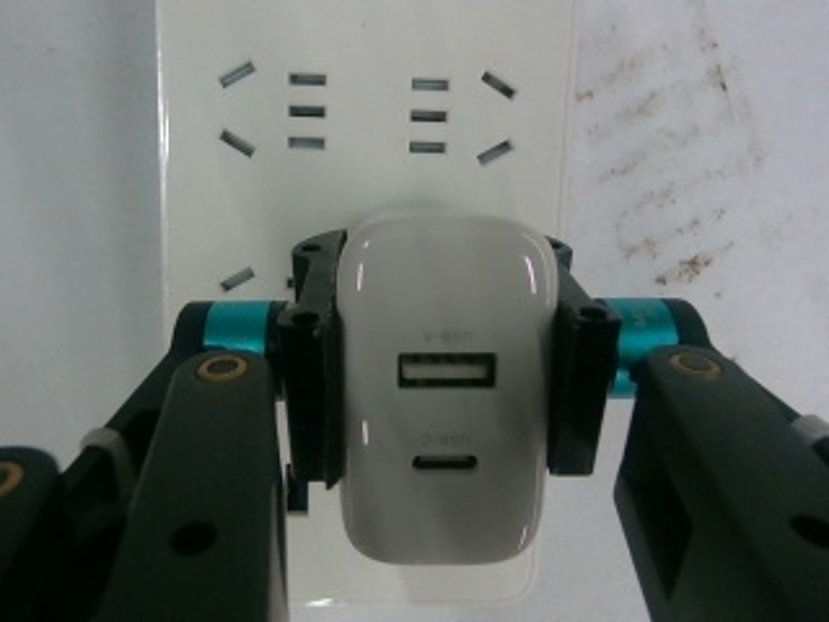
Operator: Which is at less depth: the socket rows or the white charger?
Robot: white charger
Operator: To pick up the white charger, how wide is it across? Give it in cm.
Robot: 3.2
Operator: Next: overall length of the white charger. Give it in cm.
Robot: 5.8
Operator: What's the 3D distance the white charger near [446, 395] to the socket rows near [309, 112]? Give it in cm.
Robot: 6.5
